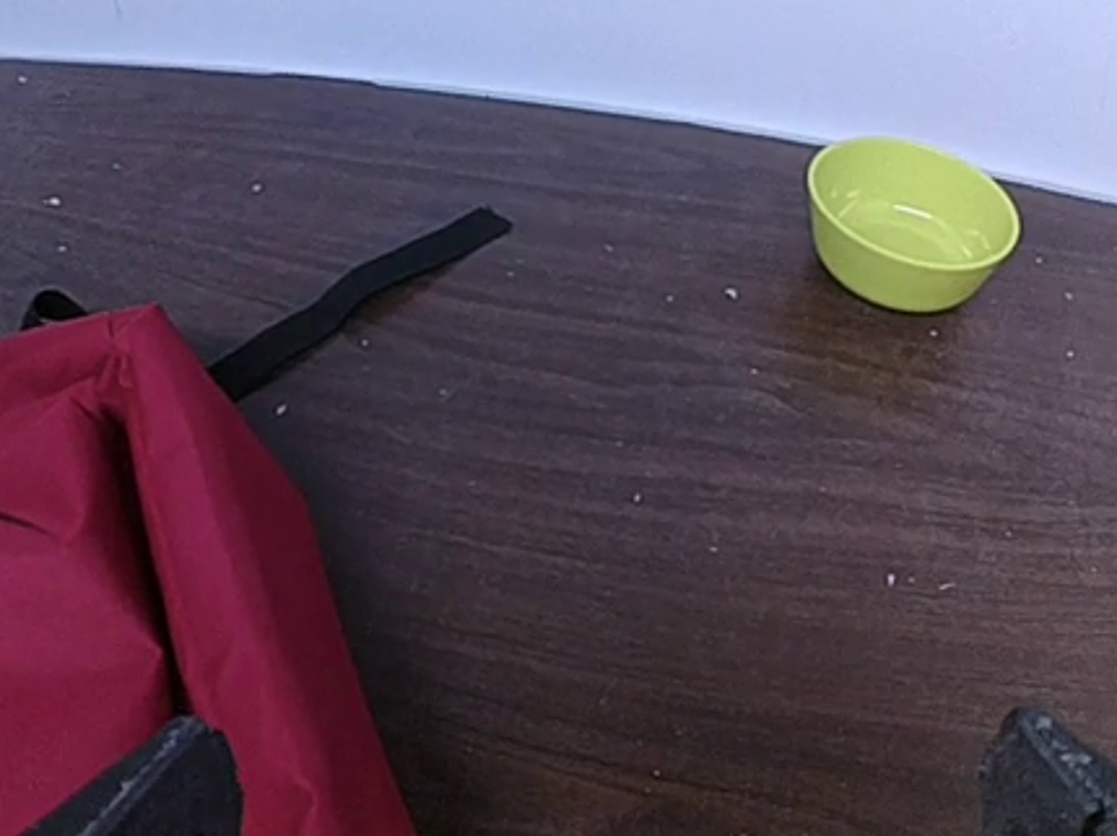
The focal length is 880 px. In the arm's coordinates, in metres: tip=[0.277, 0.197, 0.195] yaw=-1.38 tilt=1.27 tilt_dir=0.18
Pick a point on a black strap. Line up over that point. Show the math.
Black strap: at (281, 344)
Spot straight below the gripper: below the image
Error right in the image: about -0.144 m
Error up in the image: about 0.255 m
Image right, in the arm's axes = (cos(yaw), sin(yaw)) = (cos(-1.38), sin(-1.38)) = (0.190, -0.982)
Image up, in the arm's axes = (-sin(yaw), cos(yaw)) = (0.982, 0.190)
Move = error right * image right + error up * image up = -0.144 * (0.190, -0.982) + 0.255 * (0.982, 0.190) = (0.223, 0.190) m
Target = tip + move = (0.277, 0.197) + (0.223, 0.190) = (0.500, 0.387) m
Length of the move = sqrt(0.223^2 + 0.190^2) = 0.293 m
Lined up to begin with (within 0.02 m)? 0.293 >= 0.02, so no
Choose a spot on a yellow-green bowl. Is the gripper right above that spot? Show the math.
Yellow-green bowl: at (910, 221)
Spot straight below the gripper: below the image
Error right in the image: about 0.179 m
Error up in the image: about 0.351 m
Image right, in the arm's axes = (cos(yaw), sin(yaw)) = (cos(-1.38), sin(-1.38)) = (0.190, -0.982)
Image up, in the arm's axes = (-sin(yaw), cos(yaw)) = (0.982, 0.190)
Move = error right * image right + error up * image up = 0.179 * (0.190, -0.982) + 0.351 * (0.982, 0.190) = (0.379, -0.109) m
Target = tip + move = (0.277, 0.197) + (0.379, -0.109) = (0.656, 0.088) m
Length of the move = sqrt(0.379^2 + (-0.109)^2) = 0.394 m
Lined up (within 0.02 m)? 0.394 >= 0.02, so no
